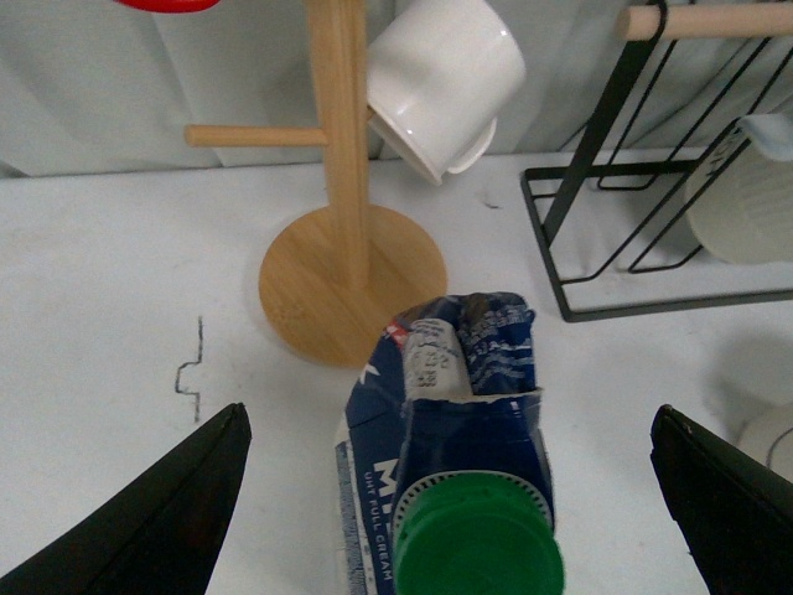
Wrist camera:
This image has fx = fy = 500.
Operator: Cropping away the upper part of the picture bit by bit, which of the green cap at (475, 536) or the cup is the last to remain?
Robot: the green cap
Operator: Considering only the cup and the green cap at (475, 536), is the green cap at (475, 536) in the background or the foreground?
Robot: the foreground
